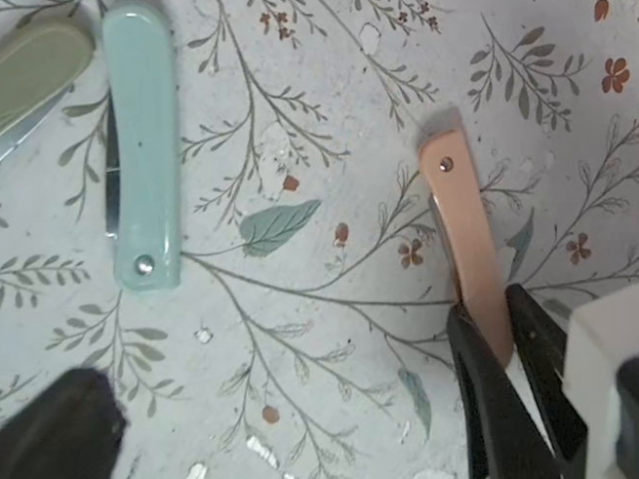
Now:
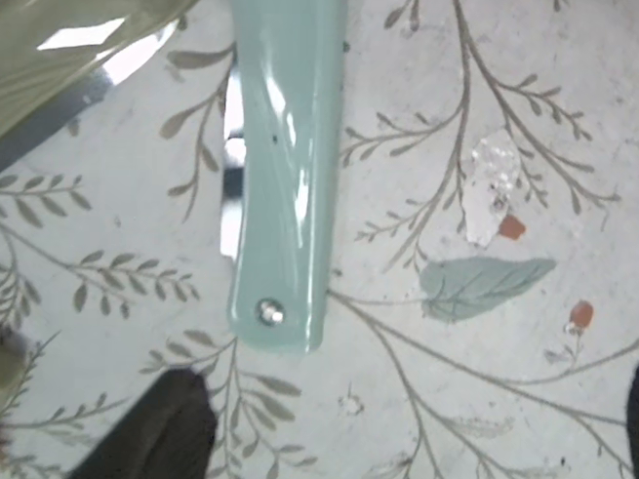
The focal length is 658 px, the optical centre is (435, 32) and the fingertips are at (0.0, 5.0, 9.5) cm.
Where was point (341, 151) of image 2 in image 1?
[180, 153]
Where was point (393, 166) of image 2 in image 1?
[213, 157]
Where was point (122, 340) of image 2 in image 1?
[31, 326]
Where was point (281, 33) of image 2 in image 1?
[138, 81]
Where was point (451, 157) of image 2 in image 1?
[248, 145]
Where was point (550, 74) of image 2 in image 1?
[297, 85]
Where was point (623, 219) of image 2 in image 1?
[354, 165]
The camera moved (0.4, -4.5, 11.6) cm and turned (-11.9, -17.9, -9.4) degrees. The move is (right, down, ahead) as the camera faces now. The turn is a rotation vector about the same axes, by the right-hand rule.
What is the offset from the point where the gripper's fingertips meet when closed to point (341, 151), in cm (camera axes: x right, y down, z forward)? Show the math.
In image 1: (180, 153)
Lens distortion: small
With the camera's turn undone = (180, 153) rotated by (11.9, 17.9, 9.4) degrees = (395, -13)
Disparity in y = -13 - 151 = -164 px
Pixels from centre = -13 - 32 = -45 px
Depth = (focal length * move down - pixels from centre * move ahead) / disparity = (658 * (-4.5) - (-45) * 11.6) / (-164) = (-2961 - (-522)) / (-164) = -2439 / (-164) = 14.9 cm
Right of the camera ≈ -2.1 cm
Down from the camera ≈ 2.5 cm
Offset = (right, down, depth) - fingertips = (-2.1, 2.5, 14.9) - (0.0, 5.0, 9.5) = (-2.1, -2.5, 5.4) cm
Between the fingers? no
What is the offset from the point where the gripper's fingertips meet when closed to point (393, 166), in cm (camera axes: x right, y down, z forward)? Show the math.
In image 1: (213, 157)
Lens distortion: small
With the camera's turn undone = (213, 157) rotated by (11.9, 17.9, 9.4) degrees = (422, -4)
Disparity in y = -4 - 166 = -170 px
Pixels from centre = -4 - 32 = -36 px
Depth = (focal length * move down - pixels from centre * move ahead) / disparity = (658 * (-4.5) - (-36) * 11.6) / (-170) = (-2961 - (-417.6)) / (-170) = -2543.4 / (-170) = 15.0 cm
Right of the camera ≈ -0.9 cm
Down from the camera ≈ 2.8 cm
Offset = (right, down, depth) - fingertips = (-0.9, 2.8, 15.0) - (0.0, 5.0, 9.5) = (-0.9, -2.2, 5.5) cm
Between the fingers? no
